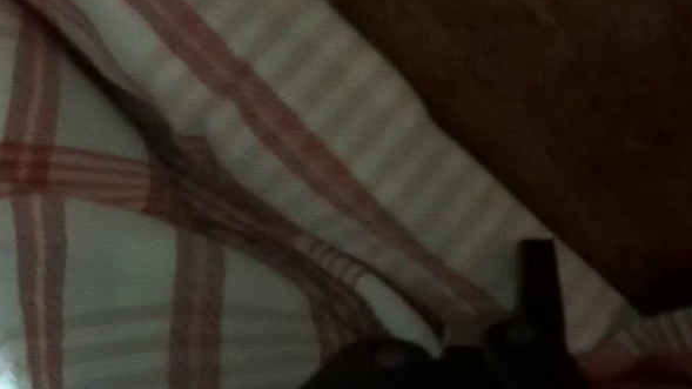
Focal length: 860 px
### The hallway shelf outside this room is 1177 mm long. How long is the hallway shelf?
The hallway shelf is 1177 mm long.

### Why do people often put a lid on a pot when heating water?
A lid keeps heat in, so the water boils sooner.

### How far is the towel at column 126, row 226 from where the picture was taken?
Roughly 17.8 centimetres

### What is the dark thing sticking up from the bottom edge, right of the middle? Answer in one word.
Gripper

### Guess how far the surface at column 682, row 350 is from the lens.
Roughly 15.5 centimetres

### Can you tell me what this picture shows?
A dim, blurry view of a pale cloth with reddish stripes lying folded on a dark brown surface, with part of a black gripper at the bottom.

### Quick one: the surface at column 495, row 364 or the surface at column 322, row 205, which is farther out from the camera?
The surface at column 322, row 205

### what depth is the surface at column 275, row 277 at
Roughly 18.4 centimetres

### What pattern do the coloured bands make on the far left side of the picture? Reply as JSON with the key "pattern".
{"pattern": "plaid"}

